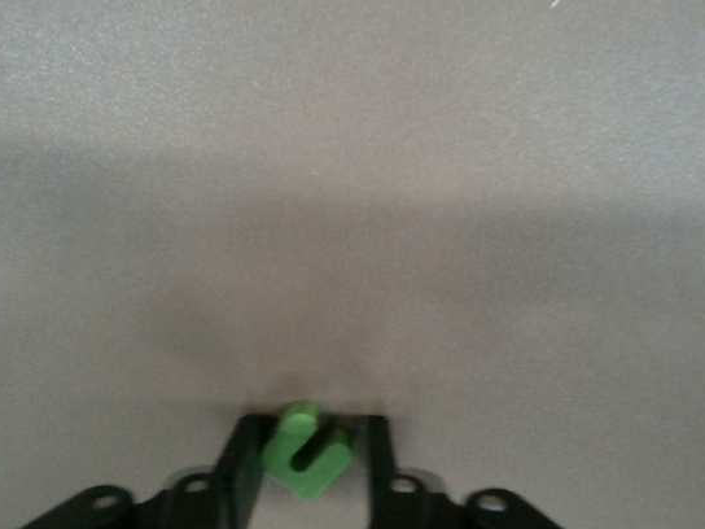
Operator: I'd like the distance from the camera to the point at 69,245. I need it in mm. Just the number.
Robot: 142
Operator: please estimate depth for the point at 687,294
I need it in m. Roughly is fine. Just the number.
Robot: 0.15
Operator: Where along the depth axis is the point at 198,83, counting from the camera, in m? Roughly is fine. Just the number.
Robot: 0.13
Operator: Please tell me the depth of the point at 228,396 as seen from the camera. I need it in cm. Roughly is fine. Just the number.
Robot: 15
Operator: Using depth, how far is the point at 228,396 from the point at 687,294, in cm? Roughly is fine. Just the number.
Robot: 14
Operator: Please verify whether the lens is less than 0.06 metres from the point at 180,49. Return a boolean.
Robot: False
